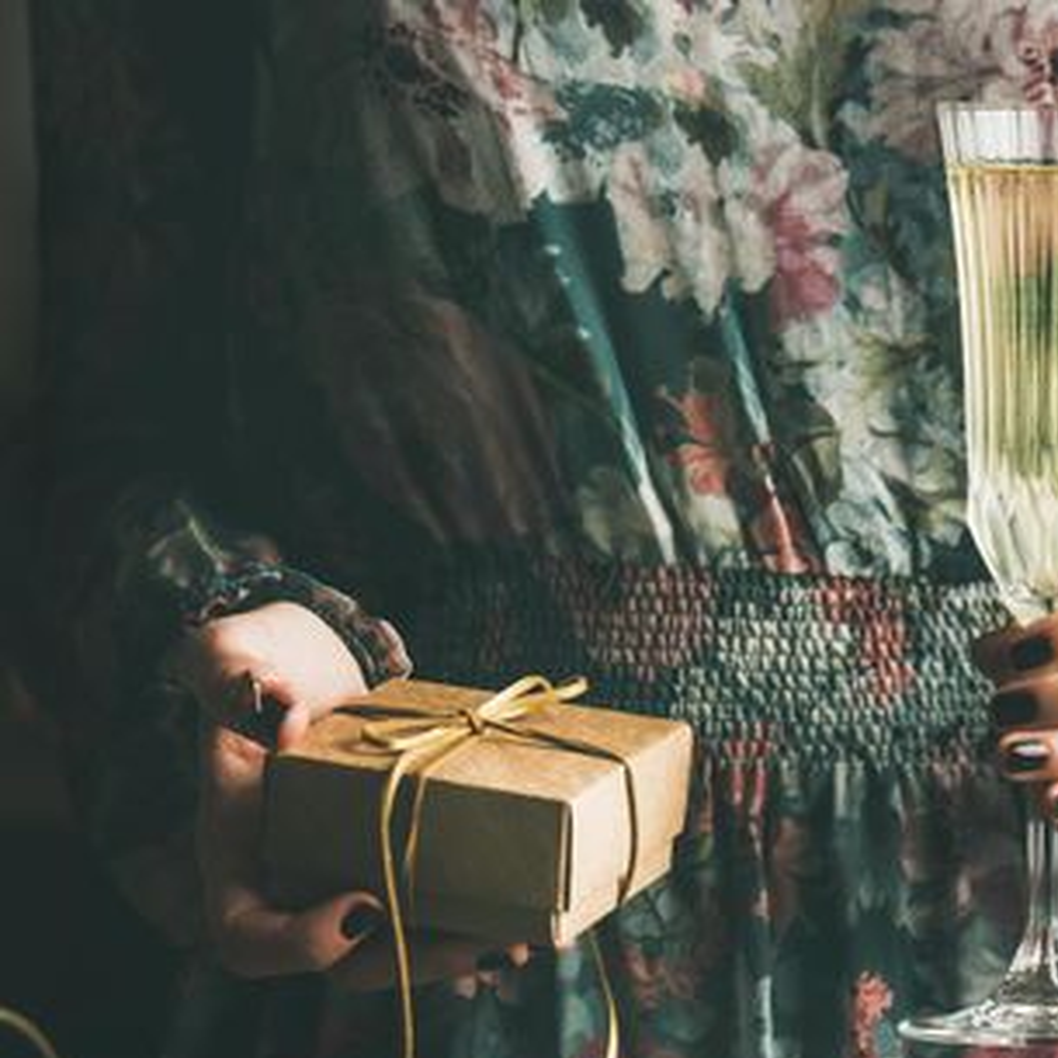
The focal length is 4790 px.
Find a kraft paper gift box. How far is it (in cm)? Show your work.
Position in the image: (480, 809)
Edge pixels: (268, 809), (685, 806)
Apparent span = sqrt((685 - 268)**2 + (809 - 806)**2) = 417 px
Physical span ~ 9.3 cm
Depth = focal length * physical span / apparent span = 4790 * 9.3 / 417 = 106.8 cm
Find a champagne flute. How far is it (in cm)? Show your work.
Position in the image: (1056, 445)
Edge pixels: (1042, 1042), (1056, 105)
Apparent span = sqrt((1056 - 1042)**2 + (1042 - 105)**2) = 937 px
Physical span ~ 21.4 cm
Depth = focal length * physical span / apparent span = 4790 * 21.4 / 937 = 109.4 cm
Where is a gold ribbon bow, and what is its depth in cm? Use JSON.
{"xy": [421, 761], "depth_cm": 105.7}
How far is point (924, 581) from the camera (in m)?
1.191
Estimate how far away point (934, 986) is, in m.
1.195
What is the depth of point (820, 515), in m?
1.179
